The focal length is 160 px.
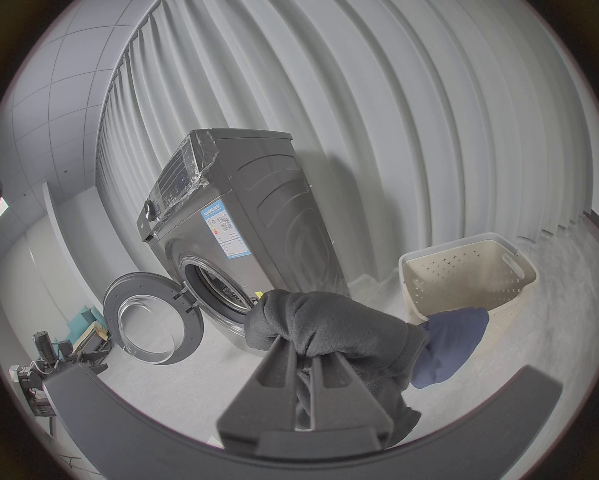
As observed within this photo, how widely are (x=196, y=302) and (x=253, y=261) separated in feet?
1.633

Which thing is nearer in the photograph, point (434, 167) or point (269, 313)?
point (269, 313)

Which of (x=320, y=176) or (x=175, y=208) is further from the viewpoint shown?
(x=320, y=176)

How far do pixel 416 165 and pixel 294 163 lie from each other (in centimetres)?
47.0

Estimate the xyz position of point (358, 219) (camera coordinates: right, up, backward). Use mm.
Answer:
(276, 93, -735)

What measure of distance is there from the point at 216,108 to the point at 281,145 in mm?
633

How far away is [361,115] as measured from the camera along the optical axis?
1.826 feet

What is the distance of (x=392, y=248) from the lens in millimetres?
787

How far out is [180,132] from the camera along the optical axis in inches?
29.76

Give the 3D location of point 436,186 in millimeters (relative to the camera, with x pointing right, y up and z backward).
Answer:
(594, 231, -553)

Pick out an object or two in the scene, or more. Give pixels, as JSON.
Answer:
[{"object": "blue cloth", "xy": [450, 342]}]

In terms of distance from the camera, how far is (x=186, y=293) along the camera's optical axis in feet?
1.811

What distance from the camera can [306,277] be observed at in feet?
1.386

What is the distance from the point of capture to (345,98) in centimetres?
50.8

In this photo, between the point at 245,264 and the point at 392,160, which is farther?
the point at 392,160

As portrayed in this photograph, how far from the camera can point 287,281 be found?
1.140ft

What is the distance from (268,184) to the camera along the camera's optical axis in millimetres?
356

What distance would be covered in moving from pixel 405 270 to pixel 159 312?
0.914 m
